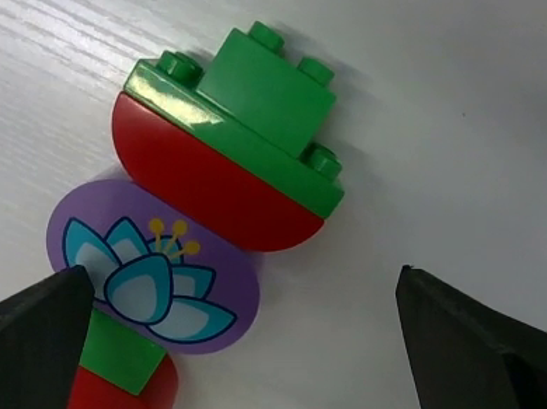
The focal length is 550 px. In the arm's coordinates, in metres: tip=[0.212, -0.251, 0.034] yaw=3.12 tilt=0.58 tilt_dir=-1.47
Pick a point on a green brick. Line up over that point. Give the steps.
Green brick: pixel (265, 90)
Going straight down, the gripper lands at: (244, 279)
Error right in the picture ≈ 0.007 m
Error up in the picture ≈ 0.051 m
Picture right, in the arm's axes = (cos(yaw), sin(yaw)) = (cos(3.12), sin(3.12)) = (-1.000, 0.022)
Picture up, in the arm's axes = (-sin(yaw), cos(yaw)) = (-0.022, -1.000)
Move = error right × picture right + error up × picture up = 0.007 × (-1.000, 0.022) + 0.051 × (-0.022, -1.000) = (-0.008, -0.051) m
New position = tip + move = (0.212, -0.251) + (-0.008, -0.051) = (0.204, -0.302) m
Distance to move = √((-0.008)² + (-0.051)²) = 0.052 m
Lined up before moving (within 0.02 m)? 0.052 ≥ 0.02, so no
